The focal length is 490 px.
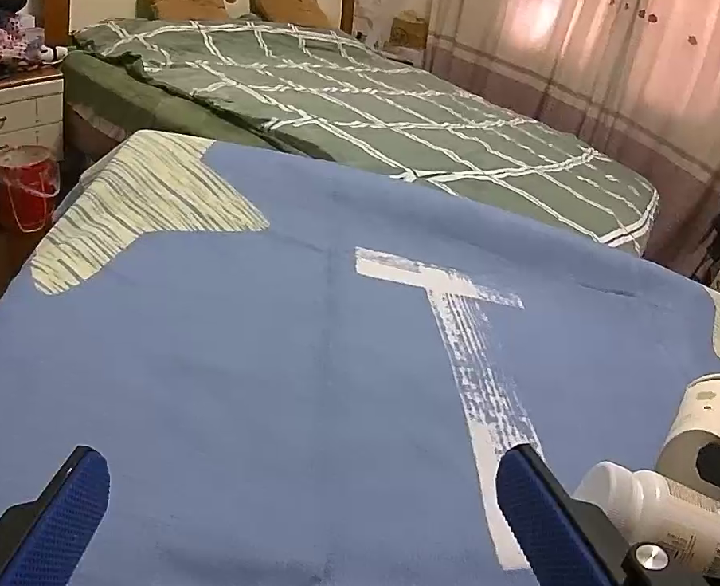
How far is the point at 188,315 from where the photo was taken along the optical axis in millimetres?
225

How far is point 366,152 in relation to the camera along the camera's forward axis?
104.3 centimetres

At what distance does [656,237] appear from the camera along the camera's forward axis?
8.329 feet

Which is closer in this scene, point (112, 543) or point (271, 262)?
point (112, 543)

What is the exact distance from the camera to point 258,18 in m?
2.143

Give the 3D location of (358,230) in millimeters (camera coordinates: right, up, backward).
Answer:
(-1, 42, -330)

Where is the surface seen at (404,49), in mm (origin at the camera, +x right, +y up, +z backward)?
(358, 1736, -3207)

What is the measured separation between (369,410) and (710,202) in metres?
2.947

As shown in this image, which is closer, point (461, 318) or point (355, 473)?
point (355, 473)

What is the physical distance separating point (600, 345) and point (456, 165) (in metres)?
0.917

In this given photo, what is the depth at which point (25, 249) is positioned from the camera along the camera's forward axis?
1.350 metres

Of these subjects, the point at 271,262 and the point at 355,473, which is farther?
the point at 271,262

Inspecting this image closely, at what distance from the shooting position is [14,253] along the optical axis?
4.329ft

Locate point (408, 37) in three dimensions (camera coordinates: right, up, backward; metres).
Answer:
(0.393, 1.834, -3.195)

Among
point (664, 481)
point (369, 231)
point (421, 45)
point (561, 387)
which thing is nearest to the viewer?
point (664, 481)

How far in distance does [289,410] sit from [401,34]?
11.816 feet

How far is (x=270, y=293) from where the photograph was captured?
256mm

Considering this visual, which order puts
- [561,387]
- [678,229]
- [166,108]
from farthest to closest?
[678,229] → [166,108] → [561,387]

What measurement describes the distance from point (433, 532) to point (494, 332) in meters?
0.143

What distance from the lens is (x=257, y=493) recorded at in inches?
6.35

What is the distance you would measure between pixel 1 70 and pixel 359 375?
1.821 meters

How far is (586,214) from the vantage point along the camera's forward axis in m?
1.162

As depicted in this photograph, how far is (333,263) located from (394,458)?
0.138 metres
